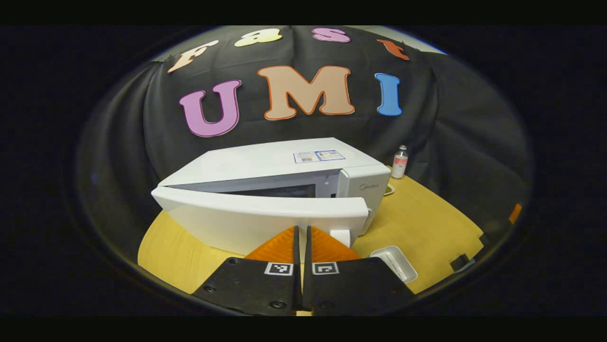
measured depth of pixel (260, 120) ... 52.3 centimetres
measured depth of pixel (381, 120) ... 55.6 centimetres
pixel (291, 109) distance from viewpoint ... 51.2 centimetres
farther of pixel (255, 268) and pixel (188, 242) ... Pixel (188, 242)
